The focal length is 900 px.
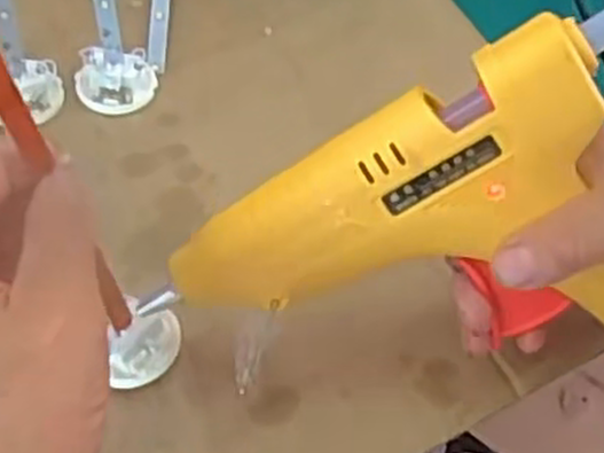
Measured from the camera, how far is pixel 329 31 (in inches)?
19.29

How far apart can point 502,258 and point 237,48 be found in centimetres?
22.8

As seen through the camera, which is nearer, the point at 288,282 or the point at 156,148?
the point at 288,282

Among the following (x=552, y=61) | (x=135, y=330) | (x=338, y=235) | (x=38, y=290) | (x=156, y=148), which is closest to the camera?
(x=38, y=290)

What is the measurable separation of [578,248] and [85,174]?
0.777 ft

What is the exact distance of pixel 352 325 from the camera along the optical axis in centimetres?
39.1

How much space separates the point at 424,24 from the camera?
1.633ft

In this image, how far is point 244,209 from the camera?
1.089ft

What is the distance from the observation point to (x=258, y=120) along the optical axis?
458 mm

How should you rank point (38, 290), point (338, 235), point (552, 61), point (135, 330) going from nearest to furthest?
point (38, 290)
point (552, 61)
point (338, 235)
point (135, 330)

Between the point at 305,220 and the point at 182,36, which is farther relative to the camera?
the point at 182,36

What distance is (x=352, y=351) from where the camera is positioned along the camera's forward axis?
0.386m

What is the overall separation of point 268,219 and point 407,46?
0.657 ft

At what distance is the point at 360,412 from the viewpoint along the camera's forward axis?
37.1 centimetres

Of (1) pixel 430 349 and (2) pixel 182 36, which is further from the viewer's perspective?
(2) pixel 182 36

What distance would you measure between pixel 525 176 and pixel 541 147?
0.012 meters

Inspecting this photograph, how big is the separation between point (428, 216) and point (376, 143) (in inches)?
1.26

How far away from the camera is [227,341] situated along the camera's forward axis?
38.4 cm

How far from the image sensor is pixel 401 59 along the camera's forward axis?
48.6cm

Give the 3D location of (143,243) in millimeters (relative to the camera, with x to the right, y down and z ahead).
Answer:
(-70, 7, 408)

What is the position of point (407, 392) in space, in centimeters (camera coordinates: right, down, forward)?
(4.4, 6.9, 37.7)

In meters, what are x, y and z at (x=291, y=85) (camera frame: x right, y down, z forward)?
(-0.005, -0.074, 0.472)

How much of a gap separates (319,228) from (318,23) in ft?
0.671
